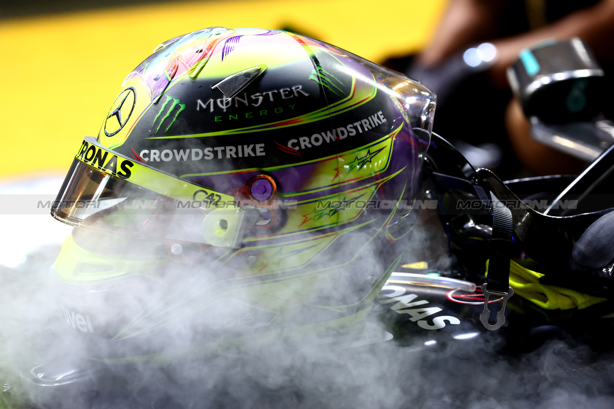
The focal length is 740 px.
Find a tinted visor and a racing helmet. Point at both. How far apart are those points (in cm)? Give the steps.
Tinted visor: at (141, 209), depth ≈ 59.5 cm
Racing helmet: at (241, 190), depth ≈ 58.5 cm
Difference across the image ≈ 8.3 cm
Depth difference = 59.5 − 58.5 = 1.0 cm
Total distance = √(difference across the image² + depth difference²) = √(8.3² + 1.0²) = 8.4 cm
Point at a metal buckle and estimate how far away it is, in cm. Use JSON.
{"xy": [488, 311], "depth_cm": 63.3}
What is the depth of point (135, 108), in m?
0.593
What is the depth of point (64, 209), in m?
0.606
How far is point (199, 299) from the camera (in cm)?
60.0
